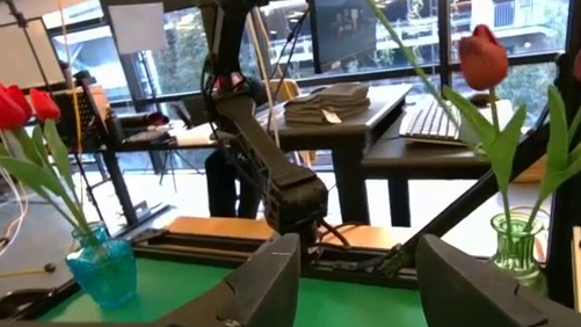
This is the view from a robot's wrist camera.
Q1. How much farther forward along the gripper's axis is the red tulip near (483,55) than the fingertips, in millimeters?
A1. 192 mm.

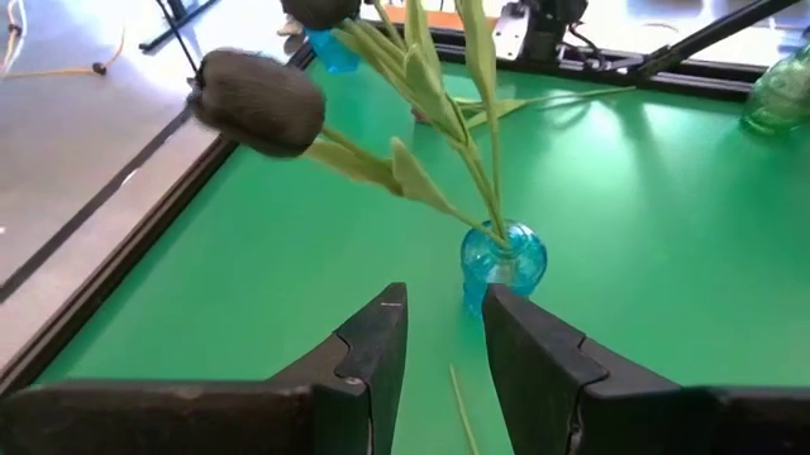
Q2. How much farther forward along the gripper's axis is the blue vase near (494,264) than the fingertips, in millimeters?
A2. 205 mm.

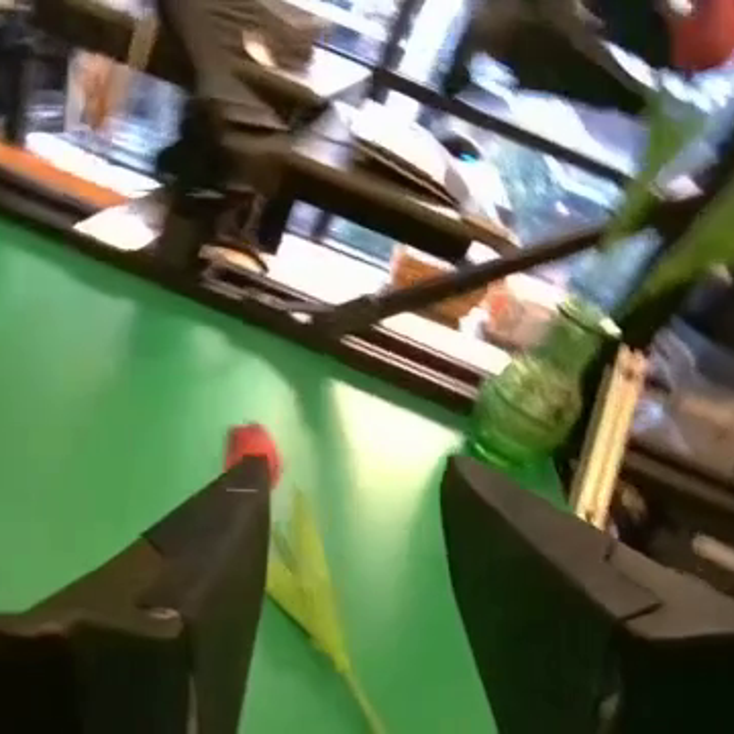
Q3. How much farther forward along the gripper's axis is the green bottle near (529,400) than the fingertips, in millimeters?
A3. 362 mm.

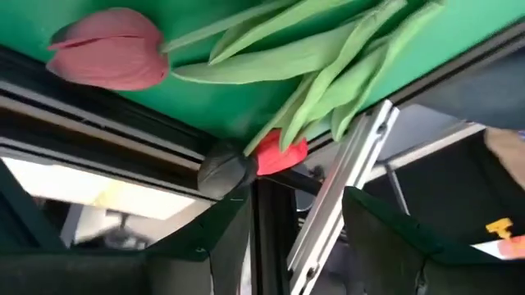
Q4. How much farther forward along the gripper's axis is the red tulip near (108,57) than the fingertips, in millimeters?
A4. 20 mm.

